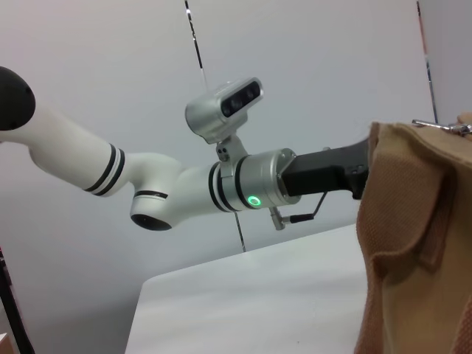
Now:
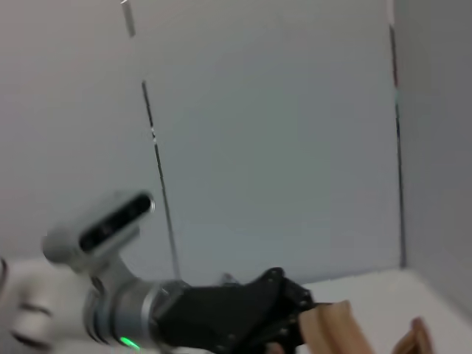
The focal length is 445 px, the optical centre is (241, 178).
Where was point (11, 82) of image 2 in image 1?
[85, 63]
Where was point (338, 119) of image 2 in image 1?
[373, 66]
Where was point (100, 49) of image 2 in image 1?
[158, 27]
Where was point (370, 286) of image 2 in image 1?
hidden
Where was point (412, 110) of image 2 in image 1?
[441, 46]
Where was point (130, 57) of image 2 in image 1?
[184, 31]
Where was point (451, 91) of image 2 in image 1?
out of view
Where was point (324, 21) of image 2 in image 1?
out of view
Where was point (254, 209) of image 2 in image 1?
hidden
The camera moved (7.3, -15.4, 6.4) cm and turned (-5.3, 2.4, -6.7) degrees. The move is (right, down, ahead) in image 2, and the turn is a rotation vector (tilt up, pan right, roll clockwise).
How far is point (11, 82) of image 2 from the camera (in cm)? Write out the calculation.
Same point in image 1: (85, 63)
Lens distortion: small
Corrected for the turn = (85, 63) rotated by (5.3, -2.4, 6.7) degrees = (76, -4)
Shift in y = -4 − 82 = -86 px
Pixels from centre = -4 − 178 = -182 px
Depth = (focal length × move down − pixels from centre × move ahead) / shift = (445 × (-15.4) − (-182) × 6.4) / (-86) = (-6853 − (-1164.8)) / (-86) = -5688.2 / (-86) = 66.1 cm
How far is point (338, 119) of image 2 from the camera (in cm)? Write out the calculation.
Same point in image 1: (373, 66)
Lens distortion: small
Corrected for the turn = (373, 66) rotated by (5.3, -2.4, 6.7) degrees = (371, 38)
Shift in y = 38 − 119 = -81 px
Pixels from centre = 38 − 178 = -140 px
Depth = (focal length × move down − pixels from centre × move ahead) / shift = (445 × (-15.4) − (-140) × 6.4) / (-81) = (-6853 − (-896)) / (-81) = -5957 / (-81) = 73.5 cm
